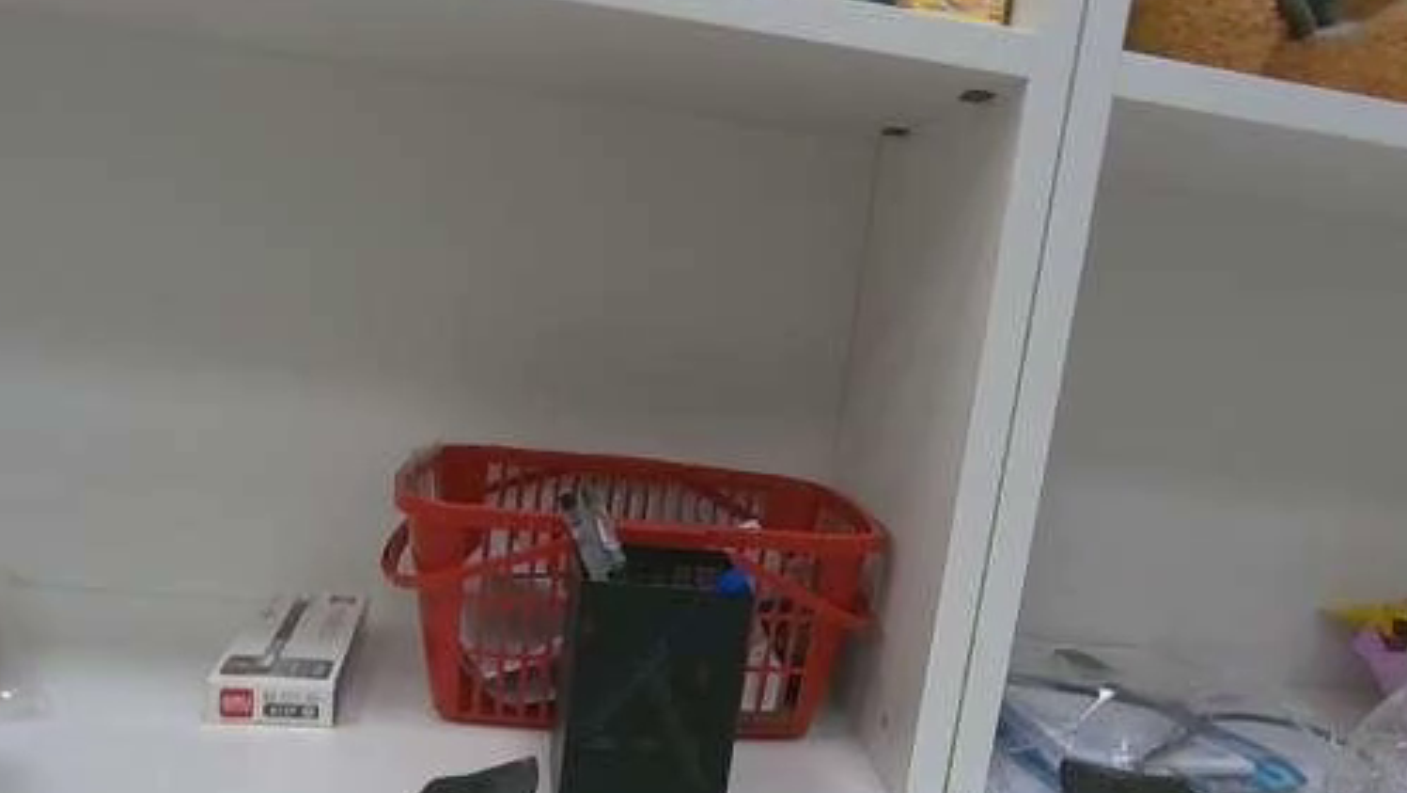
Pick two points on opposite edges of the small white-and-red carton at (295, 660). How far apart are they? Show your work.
Physical span ≈ 6.1 cm
Edge pixels: (218, 660), (351, 660)
Span in the image = 351 - 218 = 133 px
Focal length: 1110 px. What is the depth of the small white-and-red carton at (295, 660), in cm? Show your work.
Depth = focal length * physical span / span in the image = 1110 * 6.1 / 133 = 50.9 cm
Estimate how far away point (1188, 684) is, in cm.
70.3
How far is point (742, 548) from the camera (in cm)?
52.9
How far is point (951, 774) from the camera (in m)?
0.51
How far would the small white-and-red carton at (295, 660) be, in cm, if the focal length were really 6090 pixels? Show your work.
Depth = focal length * physical span / span in the image = 6090 * 6.1 / 133 = 279.3 cm
